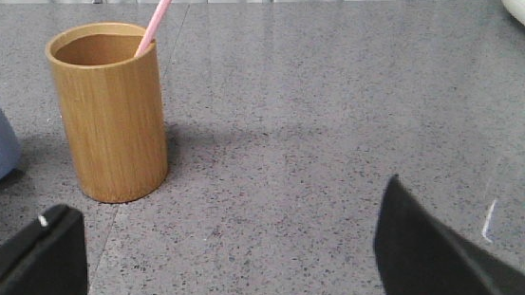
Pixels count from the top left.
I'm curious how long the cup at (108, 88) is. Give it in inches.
Approx. 5.9 in
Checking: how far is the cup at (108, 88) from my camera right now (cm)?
Approx. 33.5 cm
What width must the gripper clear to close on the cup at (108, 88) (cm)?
Approx. 7.7 cm
